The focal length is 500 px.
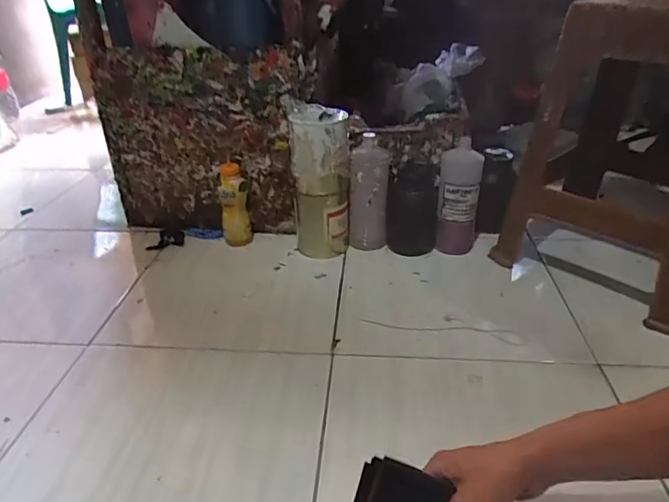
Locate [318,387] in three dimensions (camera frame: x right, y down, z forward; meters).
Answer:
(-0.023, 0.197, 0.725)

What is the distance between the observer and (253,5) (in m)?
0.934

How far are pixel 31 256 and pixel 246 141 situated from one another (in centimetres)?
50.7

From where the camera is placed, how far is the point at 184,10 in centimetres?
103.9

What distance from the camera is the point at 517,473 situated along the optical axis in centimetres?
45.4

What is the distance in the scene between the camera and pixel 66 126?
2.105 m

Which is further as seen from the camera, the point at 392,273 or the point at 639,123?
the point at 639,123

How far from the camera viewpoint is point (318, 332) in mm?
825

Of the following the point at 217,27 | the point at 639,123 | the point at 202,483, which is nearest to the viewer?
the point at 202,483

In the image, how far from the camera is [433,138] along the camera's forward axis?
1.002 m

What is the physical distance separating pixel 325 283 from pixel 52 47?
6.525ft

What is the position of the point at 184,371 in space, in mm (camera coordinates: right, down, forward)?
(-218, 176, 735)

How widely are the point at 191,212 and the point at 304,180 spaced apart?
311 mm

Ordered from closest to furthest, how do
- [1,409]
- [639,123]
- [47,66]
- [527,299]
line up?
[1,409] → [527,299] → [639,123] → [47,66]

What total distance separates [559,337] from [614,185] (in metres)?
0.509

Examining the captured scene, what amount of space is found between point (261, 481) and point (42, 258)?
0.708 metres

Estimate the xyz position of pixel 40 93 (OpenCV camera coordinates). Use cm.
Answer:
(-143.6, -76.7, 245.5)

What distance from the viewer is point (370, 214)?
1017 millimetres

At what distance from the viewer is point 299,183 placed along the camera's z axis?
972mm

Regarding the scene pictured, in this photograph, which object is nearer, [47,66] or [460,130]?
[460,130]

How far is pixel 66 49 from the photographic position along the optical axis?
7.055 ft

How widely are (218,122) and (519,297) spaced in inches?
26.28
